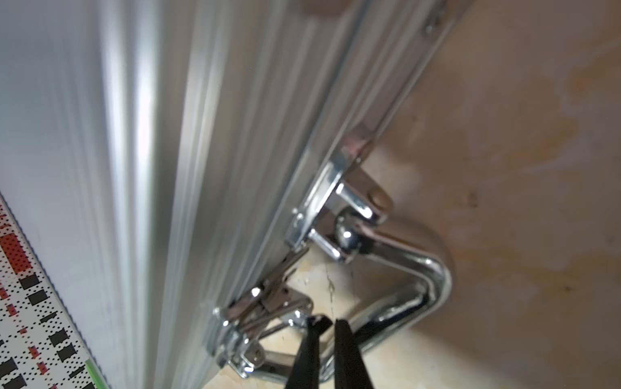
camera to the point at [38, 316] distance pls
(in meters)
I'd say 0.523 meters.

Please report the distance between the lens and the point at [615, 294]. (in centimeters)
5.6 centimeters.

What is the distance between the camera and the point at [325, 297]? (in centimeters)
The depth is 11.3 centimeters.

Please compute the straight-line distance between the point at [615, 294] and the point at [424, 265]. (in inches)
It's about 1.5 inches.

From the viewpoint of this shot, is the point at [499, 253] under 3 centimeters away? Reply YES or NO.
NO

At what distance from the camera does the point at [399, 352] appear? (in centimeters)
Estimated at 9.8 centimeters.

